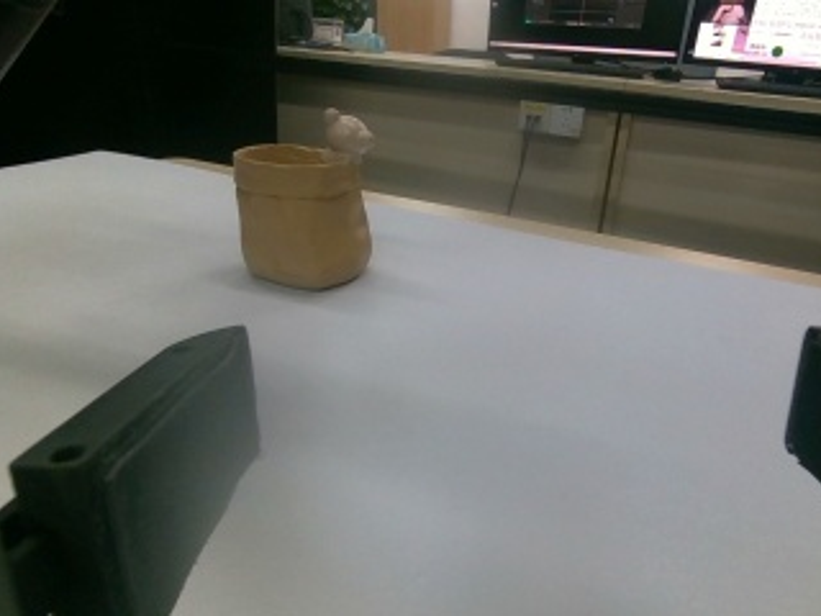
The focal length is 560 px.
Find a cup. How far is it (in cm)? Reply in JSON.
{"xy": [304, 214], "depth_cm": 32.9}
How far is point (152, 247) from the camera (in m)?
0.397
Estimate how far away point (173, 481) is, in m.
0.065
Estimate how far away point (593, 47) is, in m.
1.672
